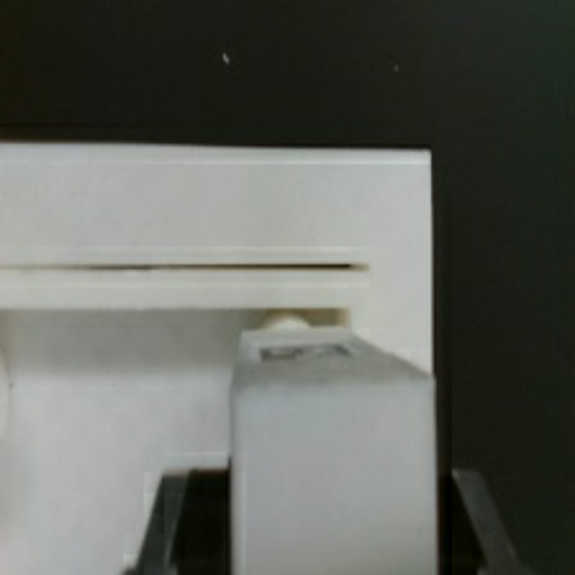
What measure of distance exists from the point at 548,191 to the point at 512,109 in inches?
0.94

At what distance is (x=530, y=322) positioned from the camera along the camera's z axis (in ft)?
0.539

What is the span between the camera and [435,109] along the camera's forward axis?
0.520 ft

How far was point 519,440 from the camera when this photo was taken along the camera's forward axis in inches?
6.50

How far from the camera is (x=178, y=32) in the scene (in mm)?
150

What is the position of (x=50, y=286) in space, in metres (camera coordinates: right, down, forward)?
(-0.072, 0.001, 0.121)

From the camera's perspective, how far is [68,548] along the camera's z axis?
14.9 centimetres

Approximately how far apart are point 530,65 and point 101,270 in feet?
0.536

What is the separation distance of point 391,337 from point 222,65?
8.3 cm

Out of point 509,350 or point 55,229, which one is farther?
point 509,350

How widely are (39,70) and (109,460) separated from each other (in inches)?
3.27

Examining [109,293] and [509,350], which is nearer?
[109,293]

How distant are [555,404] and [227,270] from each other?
0.452 ft

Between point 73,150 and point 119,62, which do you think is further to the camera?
point 119,62

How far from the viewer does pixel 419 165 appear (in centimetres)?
12.9

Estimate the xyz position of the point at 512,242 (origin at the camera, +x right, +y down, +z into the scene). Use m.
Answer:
(0.088, -0.009, 0.163)

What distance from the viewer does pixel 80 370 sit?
0.485 ft

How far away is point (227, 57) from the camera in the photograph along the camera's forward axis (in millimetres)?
151

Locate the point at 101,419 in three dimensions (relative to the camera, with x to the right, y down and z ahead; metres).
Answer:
(-0.070, 0.028, 0.149)

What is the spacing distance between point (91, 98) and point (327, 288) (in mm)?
95

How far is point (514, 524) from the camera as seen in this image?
0.166 m
